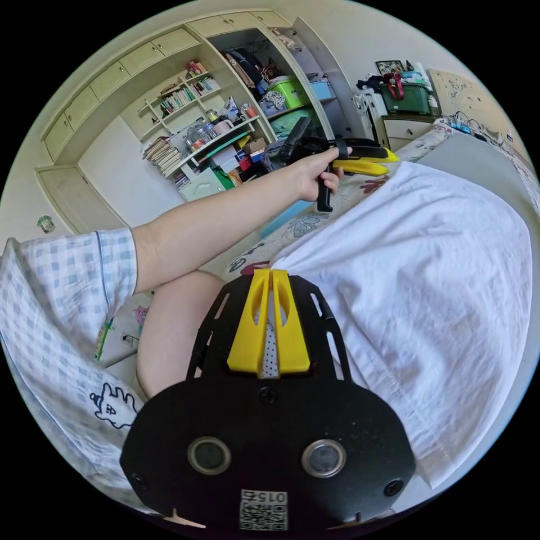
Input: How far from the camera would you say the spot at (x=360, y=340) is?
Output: 16.7 centimetres from the camera.
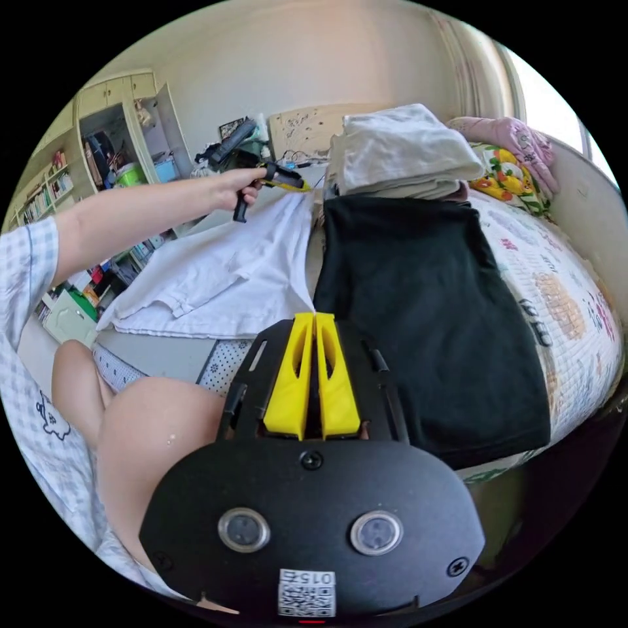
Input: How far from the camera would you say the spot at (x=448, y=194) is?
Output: 38.1 centimetres from the camera.
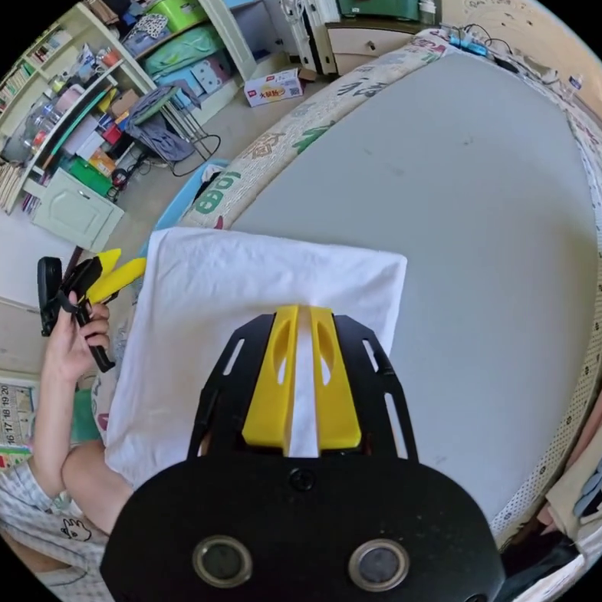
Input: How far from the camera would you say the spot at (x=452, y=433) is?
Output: 19.8 centimetres from the camera.
